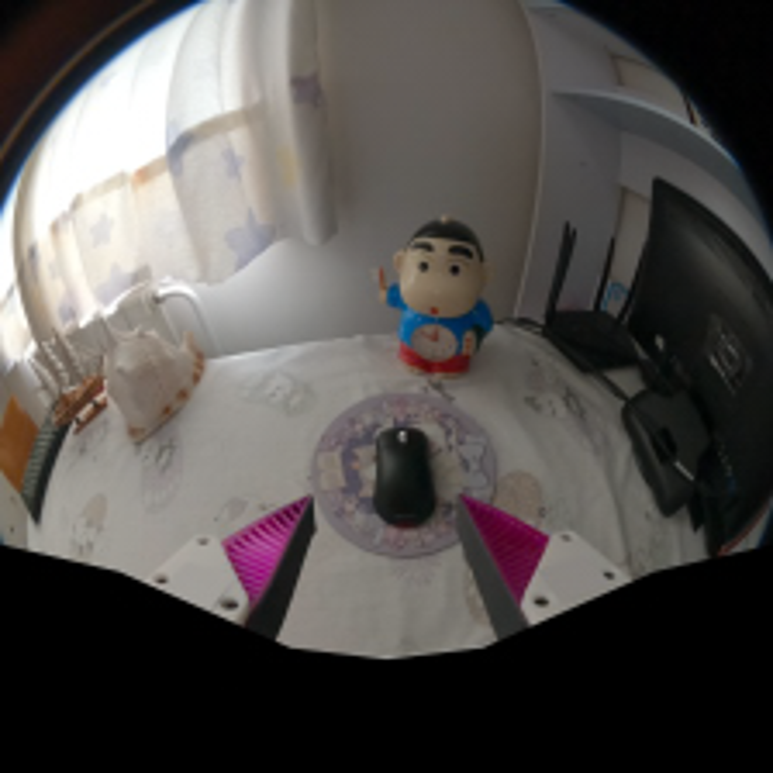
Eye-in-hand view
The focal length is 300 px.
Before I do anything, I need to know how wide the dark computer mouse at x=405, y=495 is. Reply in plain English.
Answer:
The dark computer mouse at x=405, y=495 is roughly 5.6 cm across.
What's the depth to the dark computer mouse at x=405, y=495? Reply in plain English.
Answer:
In camera coordinates, the dark computer mouse at x=405, y=495 has a depth of 30.3 cm.
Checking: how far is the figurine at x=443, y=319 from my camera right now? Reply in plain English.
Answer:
The figurine at x=443, y=319 is at a depth of 37.8 cm.
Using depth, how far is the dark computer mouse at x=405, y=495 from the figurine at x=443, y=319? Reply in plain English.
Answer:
A string stretched from the dark computer mouse at x=405, y=495 to the figurine at x=443, y=319 would measure 22.0 cm.
